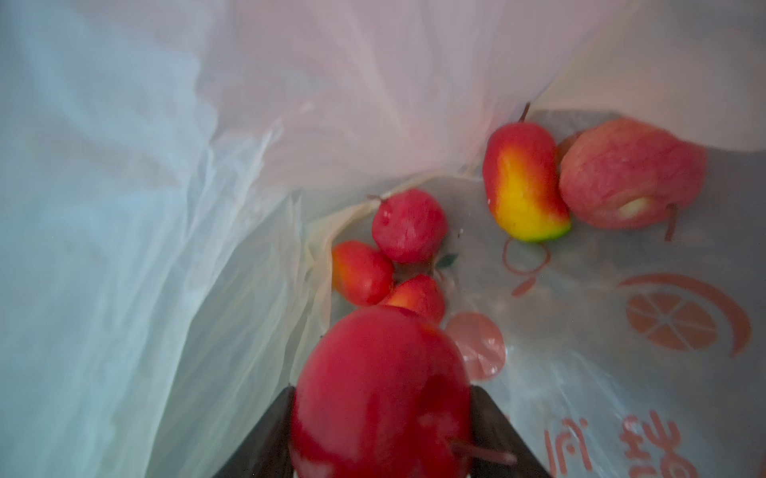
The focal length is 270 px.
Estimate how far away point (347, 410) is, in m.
0.073
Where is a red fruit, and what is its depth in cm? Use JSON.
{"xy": [381, 409], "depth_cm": 7.3}
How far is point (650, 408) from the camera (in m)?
0.135
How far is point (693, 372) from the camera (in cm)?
13.2
